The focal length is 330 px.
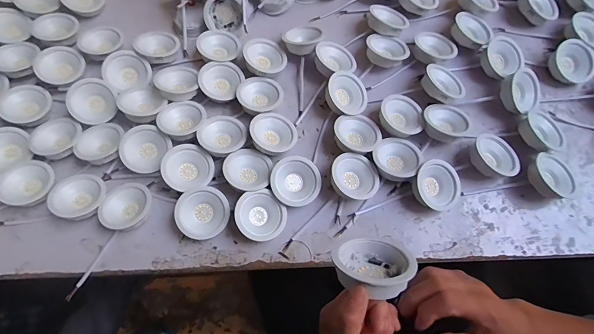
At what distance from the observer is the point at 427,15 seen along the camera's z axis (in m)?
0.609

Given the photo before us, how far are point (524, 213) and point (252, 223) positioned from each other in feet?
1.331

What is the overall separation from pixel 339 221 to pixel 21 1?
67.9 centimetres

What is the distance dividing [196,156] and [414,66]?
387 millimetres

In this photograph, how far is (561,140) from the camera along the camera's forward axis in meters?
0.515

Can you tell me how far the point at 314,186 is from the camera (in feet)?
1.596

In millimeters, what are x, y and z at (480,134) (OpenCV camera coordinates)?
(292, -52, 530)

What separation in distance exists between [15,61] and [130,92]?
224mm

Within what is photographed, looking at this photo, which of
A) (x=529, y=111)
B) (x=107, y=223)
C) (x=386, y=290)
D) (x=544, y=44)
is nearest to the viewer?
(x=386, y=290)

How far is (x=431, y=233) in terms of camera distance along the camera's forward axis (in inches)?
19.14

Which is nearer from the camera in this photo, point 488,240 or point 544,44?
point 488,240

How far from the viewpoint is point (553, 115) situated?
54.2 cm

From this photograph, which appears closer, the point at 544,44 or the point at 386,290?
the point at 386,290

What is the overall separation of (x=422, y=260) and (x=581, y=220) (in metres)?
0.253

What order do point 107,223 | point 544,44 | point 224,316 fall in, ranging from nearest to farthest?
point 107,223 → point 544,44 → point 224,316

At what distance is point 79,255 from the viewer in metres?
0.483

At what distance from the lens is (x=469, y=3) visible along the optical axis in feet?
1.894

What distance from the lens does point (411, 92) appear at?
557 millimetres

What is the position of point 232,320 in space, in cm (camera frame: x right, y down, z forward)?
(-22.7, 54.2, 117.4)

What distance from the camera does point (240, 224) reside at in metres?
0.451

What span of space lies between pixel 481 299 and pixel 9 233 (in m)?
0.625

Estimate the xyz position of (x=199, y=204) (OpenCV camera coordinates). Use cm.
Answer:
(-14.1, 5.5, 47.9)

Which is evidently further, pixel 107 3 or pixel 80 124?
pixel 107 3
